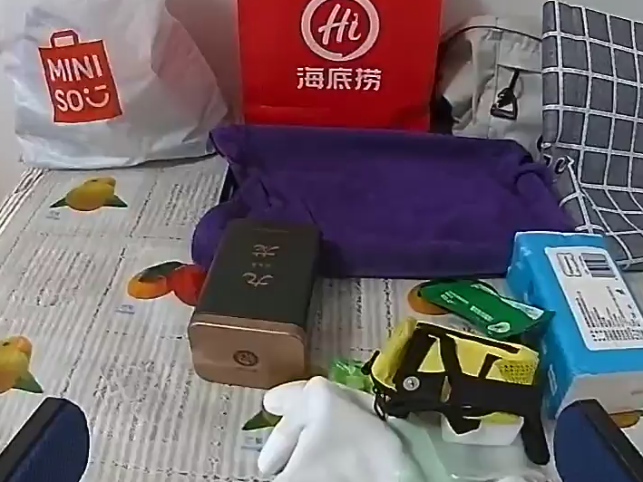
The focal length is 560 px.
**Between the checked cushion and the white Miniso bag at (97, 42), which is at greater depth?**
The checked cushion.

**Between the green packet and the red paper bag at (342, 14), which is at greater depth?**
The red paper bag.

**Between the white glove and the grey bag at (491, 78), which is at greater depth?**
The grey bag.

**Between the purple fabric bin and the pale green cloth, which is at greater depth?**
The purple fabric bin.

**Teleop here, how wide is the dark tin box so I can set the jaws, in centimetres?**
8 centimetres.

**How far are the checked cushion at (632, 123) and the red paper bag at (342, 14) from each other, in centimetres?**
37 centimetres.

